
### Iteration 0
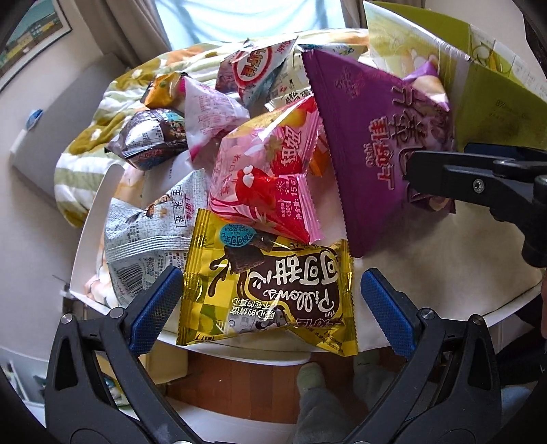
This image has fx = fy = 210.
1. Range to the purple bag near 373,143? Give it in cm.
10.6
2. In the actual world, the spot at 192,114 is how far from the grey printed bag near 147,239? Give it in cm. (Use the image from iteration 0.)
12.7

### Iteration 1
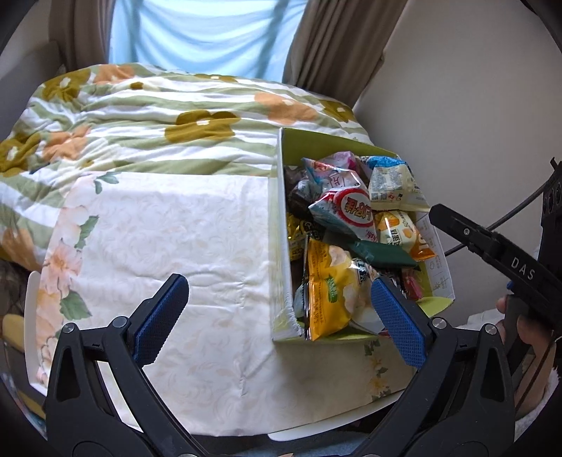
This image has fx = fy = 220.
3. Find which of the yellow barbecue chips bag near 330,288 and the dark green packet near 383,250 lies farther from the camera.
dark green packet
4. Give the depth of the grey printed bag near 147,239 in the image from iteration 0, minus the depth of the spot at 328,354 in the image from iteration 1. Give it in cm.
-13.9
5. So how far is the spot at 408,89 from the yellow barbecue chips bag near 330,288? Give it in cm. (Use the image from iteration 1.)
114.4
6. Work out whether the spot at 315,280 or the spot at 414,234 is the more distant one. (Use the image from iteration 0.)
spot at 414,234
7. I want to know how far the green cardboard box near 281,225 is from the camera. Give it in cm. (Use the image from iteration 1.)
23.4
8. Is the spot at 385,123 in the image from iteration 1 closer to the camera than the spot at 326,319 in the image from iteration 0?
no
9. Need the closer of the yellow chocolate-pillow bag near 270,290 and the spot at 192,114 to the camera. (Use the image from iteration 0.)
yellow chocolate-pillow bag near 270,290
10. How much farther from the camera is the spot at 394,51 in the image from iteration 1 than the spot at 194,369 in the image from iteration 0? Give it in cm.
20.1
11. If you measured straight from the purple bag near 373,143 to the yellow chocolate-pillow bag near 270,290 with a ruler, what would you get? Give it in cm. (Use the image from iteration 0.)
9.8
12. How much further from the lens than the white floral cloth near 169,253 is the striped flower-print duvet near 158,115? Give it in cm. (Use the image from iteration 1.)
39.5
